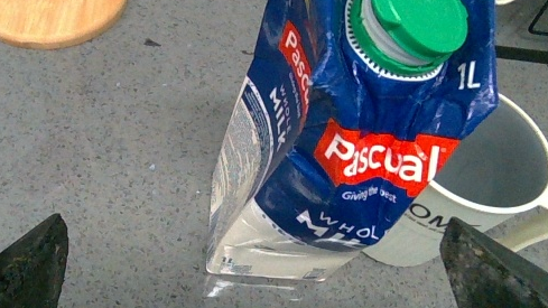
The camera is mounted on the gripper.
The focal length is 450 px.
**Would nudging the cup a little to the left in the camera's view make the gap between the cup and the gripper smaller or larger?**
smaller

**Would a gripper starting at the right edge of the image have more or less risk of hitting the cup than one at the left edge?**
more

